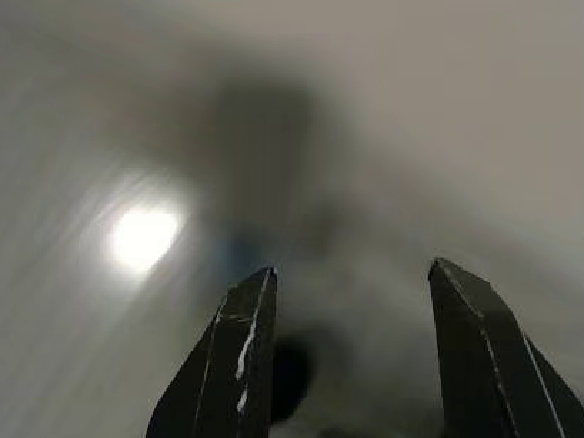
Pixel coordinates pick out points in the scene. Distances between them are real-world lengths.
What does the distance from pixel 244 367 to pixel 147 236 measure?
56.0cm

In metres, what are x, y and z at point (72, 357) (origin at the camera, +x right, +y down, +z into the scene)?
(-0.225, 0.142, 0.613)

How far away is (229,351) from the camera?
0.087 m

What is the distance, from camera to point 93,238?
617mm

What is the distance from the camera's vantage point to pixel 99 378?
2.025 ft

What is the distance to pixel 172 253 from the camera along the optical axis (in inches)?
24.90

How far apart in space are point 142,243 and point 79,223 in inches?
2.63

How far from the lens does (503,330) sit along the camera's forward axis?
0.084m

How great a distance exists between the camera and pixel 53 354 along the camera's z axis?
24.01 inches

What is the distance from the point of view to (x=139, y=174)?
62.4cm

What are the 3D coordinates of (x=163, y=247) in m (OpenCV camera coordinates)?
(-0.136, 0.030, 0.629)

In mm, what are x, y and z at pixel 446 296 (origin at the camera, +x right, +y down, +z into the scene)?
(25, 13, 96)

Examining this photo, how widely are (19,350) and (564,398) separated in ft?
2.064

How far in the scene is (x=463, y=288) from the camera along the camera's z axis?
8.9 cm

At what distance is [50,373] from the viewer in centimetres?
61.0

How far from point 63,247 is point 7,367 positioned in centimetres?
13.2
